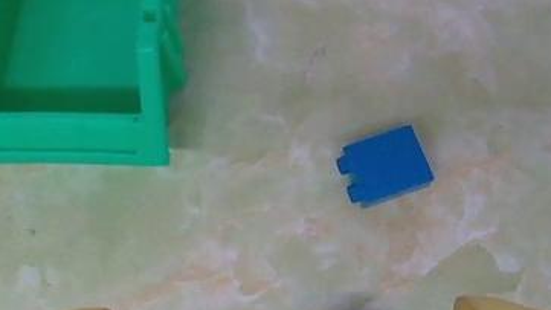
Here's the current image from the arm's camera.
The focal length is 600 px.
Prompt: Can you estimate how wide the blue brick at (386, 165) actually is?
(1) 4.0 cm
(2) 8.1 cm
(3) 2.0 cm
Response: 1

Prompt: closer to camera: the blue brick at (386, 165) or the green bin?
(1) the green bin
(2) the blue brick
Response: 2

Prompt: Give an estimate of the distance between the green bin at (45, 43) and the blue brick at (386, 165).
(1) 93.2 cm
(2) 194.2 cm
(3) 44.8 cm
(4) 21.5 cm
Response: 4

